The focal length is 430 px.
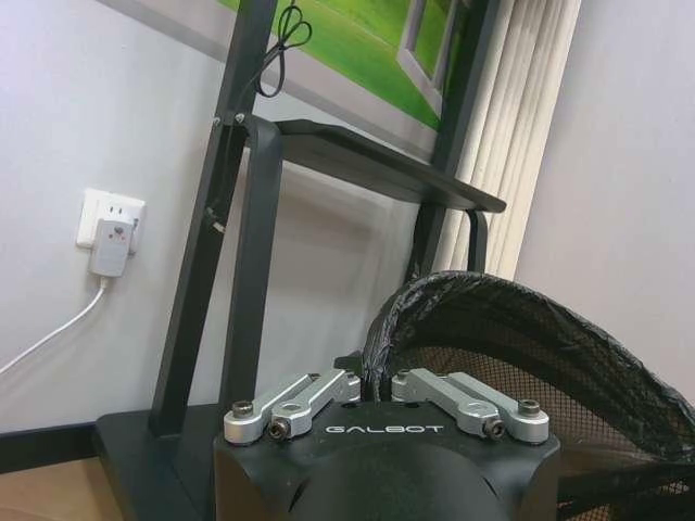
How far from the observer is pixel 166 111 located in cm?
67.3

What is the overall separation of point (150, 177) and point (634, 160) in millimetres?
1170

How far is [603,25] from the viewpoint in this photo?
1211 mm

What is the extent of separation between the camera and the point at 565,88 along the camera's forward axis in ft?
4.138

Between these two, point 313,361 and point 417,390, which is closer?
point 417,390

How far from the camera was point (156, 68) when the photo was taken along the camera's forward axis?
25.61 inches

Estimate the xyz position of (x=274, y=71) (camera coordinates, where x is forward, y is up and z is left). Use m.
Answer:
(0.783, 0.360, 0.135)

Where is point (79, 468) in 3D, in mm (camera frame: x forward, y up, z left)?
(671, -317, 422)

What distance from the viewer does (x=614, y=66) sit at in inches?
46.49

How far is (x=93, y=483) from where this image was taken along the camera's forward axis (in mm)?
647

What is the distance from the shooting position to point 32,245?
1.946 ft

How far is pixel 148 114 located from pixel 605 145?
1.149 meters

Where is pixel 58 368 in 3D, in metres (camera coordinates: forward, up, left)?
(0.648, -0.154, 0.440)

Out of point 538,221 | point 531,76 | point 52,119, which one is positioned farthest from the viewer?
point 538,221

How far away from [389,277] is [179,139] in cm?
62.6

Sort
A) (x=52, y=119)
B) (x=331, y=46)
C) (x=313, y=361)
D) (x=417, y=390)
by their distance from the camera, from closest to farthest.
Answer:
(x=417, y=390) < (x=52, y=119) < (x=331, y=46) < (x=313, y=361)

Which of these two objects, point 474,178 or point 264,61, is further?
point 474,178

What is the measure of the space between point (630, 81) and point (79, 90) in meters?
1.294

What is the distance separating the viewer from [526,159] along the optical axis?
3.887ft

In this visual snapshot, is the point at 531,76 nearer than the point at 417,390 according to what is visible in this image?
No

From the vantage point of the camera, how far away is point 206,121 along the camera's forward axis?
0.719 m

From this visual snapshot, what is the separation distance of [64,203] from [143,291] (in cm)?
17.9

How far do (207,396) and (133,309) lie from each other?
0.780 feet
